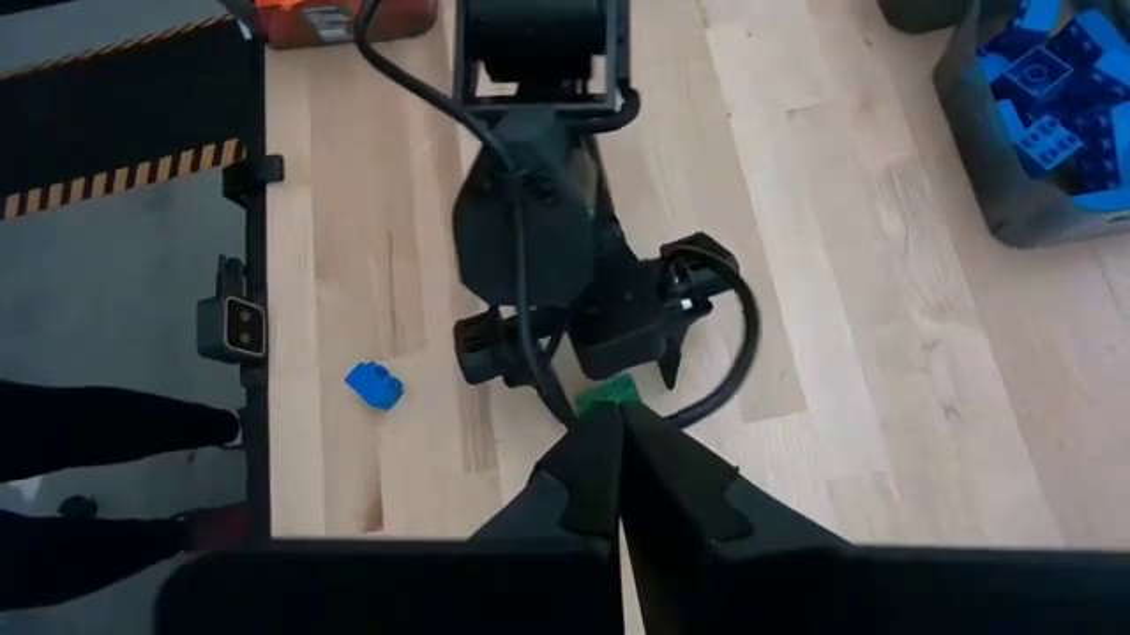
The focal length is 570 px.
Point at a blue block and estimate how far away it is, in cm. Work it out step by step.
Location: (375, 385)
Opposite edges: (357, 366), (394, 403)
Size in pixels = √((394 − 357)² + (403 − 366)²) = 52 px
Physical size ≈ 4.0 cm
Depth = focal length × physical size ÷ size in pixels = 570 × 4.0 ÷ 52 = 43.8 cm
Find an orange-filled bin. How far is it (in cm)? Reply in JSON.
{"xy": [288, 29], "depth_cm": 53.5}
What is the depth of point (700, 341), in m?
0.44
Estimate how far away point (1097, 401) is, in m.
0.40
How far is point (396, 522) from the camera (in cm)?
43.2
